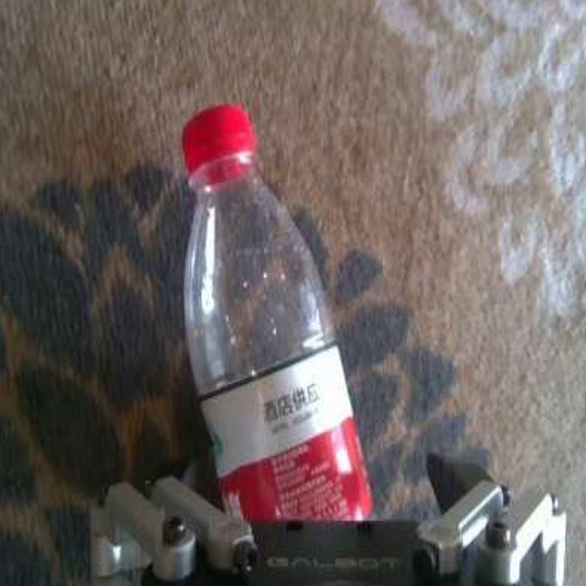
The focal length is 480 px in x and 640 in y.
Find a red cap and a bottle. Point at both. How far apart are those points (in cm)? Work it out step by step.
Red cap: pixel (220, 131), depth ~ 20.3 cm
Bottle: pixel (260, 330), depth ~ 18.8 cm
Gap in the image plane ~ 6.5 cm
Depth gap = 20.3 - 18.8 = 1.5 cm
Distance = sqrt(gap in the image plane**2 + depth gap**2) = sqrt(6.5**2 + 1.5**2) = 6.7 cm
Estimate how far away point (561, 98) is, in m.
0.346
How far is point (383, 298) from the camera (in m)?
0.271
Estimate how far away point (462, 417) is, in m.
0.282
